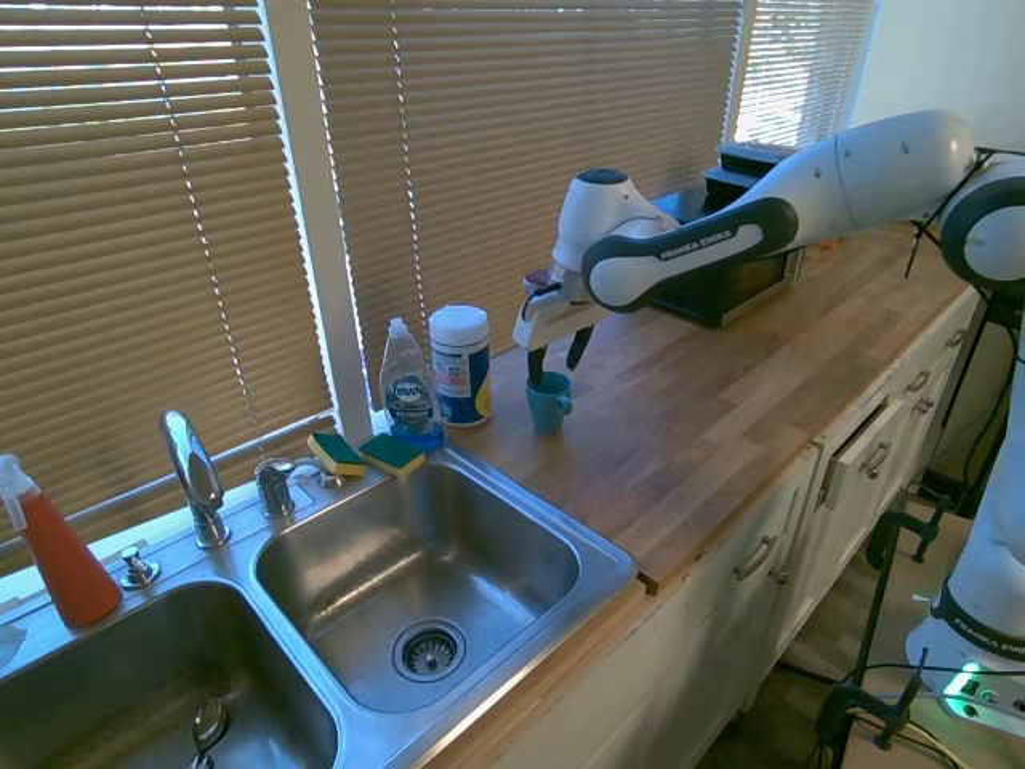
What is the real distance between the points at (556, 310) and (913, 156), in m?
0.47
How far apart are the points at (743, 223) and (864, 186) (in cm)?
11.9
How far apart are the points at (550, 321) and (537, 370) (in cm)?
10.1
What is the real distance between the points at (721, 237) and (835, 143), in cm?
14.8
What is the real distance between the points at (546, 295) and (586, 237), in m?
0.10
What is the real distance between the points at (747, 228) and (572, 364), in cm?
44.1
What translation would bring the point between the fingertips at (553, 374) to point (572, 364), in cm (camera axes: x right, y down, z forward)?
3.4, -1.7, 1.5
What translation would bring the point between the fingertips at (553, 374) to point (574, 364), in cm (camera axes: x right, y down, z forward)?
3.6, -1.7, 1.1
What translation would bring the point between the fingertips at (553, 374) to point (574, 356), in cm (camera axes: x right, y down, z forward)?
3.5, -3.0, 0.5
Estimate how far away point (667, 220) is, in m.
0.85
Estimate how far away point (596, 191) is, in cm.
83.7
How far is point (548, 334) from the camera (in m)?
0.96
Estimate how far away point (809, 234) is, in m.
0.71
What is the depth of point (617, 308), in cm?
80.4
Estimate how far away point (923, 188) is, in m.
0.64
